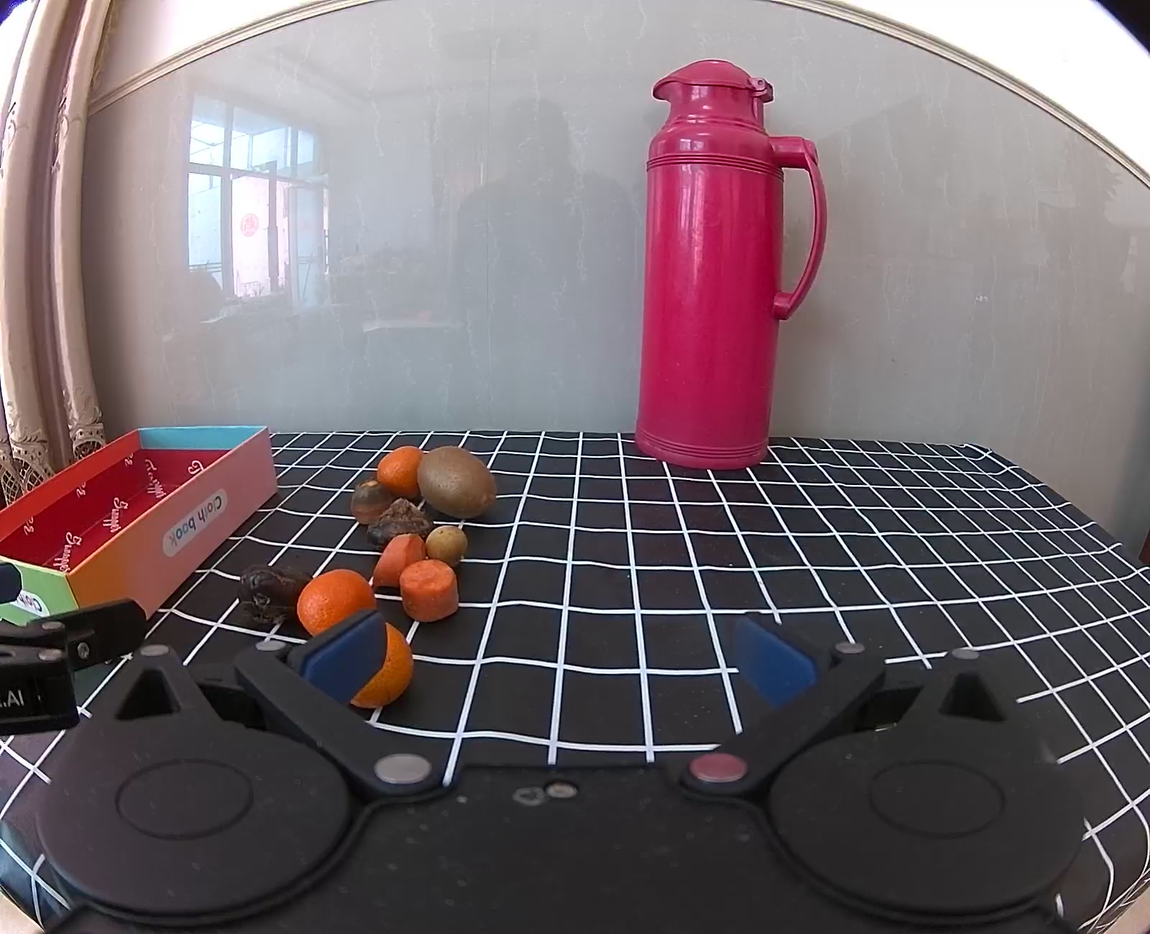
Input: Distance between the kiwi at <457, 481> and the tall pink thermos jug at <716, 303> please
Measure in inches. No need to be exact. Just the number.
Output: 10
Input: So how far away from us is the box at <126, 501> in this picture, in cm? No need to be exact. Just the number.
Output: 38
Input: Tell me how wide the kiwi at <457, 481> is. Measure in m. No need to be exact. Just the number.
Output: 0.05
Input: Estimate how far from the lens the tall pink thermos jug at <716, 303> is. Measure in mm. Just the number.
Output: 427
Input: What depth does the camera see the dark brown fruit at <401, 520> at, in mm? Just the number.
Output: 327
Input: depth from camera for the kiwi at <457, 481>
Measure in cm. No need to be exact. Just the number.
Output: 36
